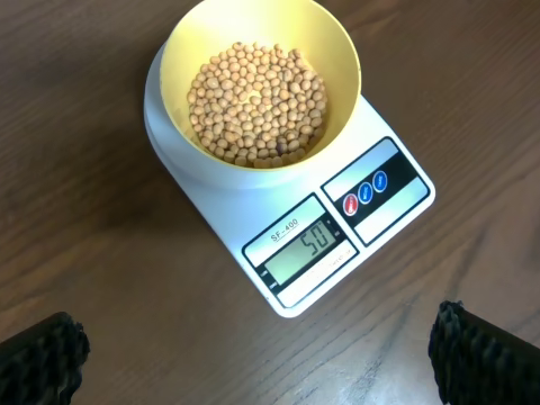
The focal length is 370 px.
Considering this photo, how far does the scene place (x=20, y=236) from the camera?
0.27 m

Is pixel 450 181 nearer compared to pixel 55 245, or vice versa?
pixel 55 245

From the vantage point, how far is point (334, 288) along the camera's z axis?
10.84 inches

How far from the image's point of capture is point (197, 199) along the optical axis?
260 mm

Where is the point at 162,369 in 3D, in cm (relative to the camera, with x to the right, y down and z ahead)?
(-7.7, 11.9, 25.7)

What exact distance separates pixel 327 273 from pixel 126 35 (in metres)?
0.26

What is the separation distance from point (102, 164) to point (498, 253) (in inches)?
12.54

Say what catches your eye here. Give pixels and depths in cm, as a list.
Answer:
- desk [8,169]: 28.0 cm
- beans [258,101]: 25.3 cm
- scale [222,197]: 26.0 cm
- bowl [341,55]: 23.5 cm

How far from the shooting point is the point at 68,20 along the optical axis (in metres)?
0.31

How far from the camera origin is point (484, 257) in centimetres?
28.7

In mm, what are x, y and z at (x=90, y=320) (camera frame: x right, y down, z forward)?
(-131, 86, 261)

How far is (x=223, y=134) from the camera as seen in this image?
0.24m

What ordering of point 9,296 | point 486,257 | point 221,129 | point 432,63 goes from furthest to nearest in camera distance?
point 432,63, point 486,257, point 9,296, point 221,129

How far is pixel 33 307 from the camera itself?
26.0 centimetres

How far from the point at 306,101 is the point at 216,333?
0.582ft

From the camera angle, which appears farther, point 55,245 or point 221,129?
point 55,245

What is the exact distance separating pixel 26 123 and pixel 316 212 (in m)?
0.24

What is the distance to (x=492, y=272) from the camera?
0.935ft
